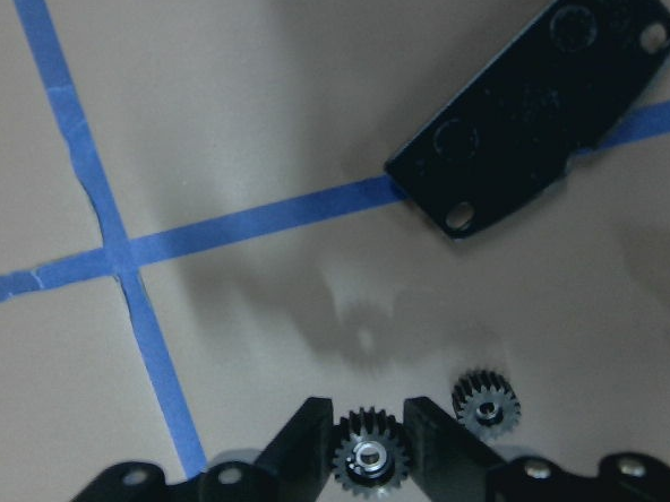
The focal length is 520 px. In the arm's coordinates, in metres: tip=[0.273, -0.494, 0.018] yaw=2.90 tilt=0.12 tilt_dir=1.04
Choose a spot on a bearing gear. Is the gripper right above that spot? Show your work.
Bearing gear: pixel (487, 406)
Where the gripper would land: (366, 420)
Gap right in the image ≈ 0.043 m
Gap up in the image ≈ -0.009 m, ignoring height (the point only appears above the landing spot because of the viewpoint)
Image right, in the arm's axes = (cos(yaw), sin(yaw)) = (cos(2.90), sin(2.90)) = (-0.971, 0.239)
Image up, in the arm's axes = (-sin(yaw), cos(yaw)) = (-0.239, -0.971)
Move = gap right × image right + gap up × image up = 0.043 × (-0.971, 0.239) + (-0.009) × (-0.239, -0.971) = (-0.040, 0.019) m
New position = tip + move = (0.273, -0.494) + (-0.040, 0.019) = (0.233, -0.475) m
Length of the move = √((-0.040)² + 0.019²) = 0.044 m
Lined up (within 0.02 m)? 0.044 ≥ 0.02, so no
